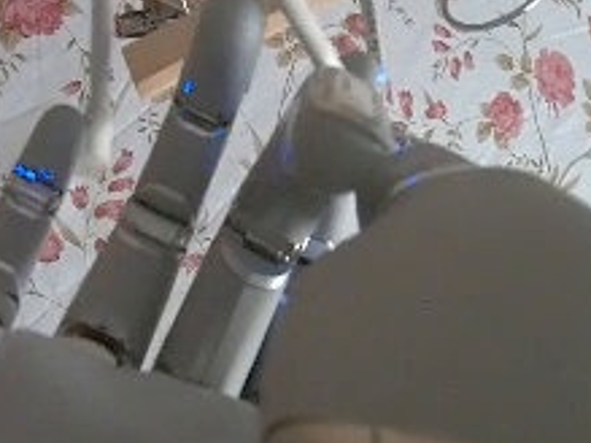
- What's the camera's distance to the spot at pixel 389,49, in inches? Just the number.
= 26.4
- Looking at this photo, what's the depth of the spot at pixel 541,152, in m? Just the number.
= 0.730
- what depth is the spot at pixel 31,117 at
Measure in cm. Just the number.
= 49.9
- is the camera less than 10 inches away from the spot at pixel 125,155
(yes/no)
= No.
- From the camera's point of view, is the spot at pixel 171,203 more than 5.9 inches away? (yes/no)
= No.
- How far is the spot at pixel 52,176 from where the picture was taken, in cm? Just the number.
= 12.0
